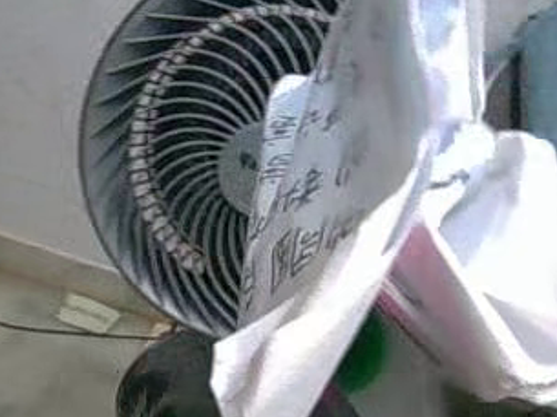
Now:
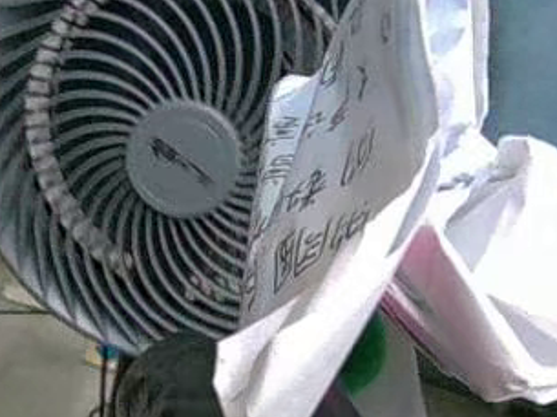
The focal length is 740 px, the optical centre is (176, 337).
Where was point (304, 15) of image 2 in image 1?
hidden
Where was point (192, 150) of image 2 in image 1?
hidden
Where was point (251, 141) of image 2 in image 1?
hidden
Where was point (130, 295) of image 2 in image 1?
[208, 287]
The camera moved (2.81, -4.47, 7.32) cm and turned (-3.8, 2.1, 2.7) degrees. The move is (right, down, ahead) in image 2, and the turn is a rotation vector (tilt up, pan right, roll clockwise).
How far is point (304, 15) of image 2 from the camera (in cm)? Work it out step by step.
Match in image 1: hidden, so can't triangulate
Estimated depth ≈ 35.0 cm
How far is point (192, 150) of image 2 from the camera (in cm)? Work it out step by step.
Match in image 1: hidden, so can't triangulate
Estimated depth ≈ 37.2 cm
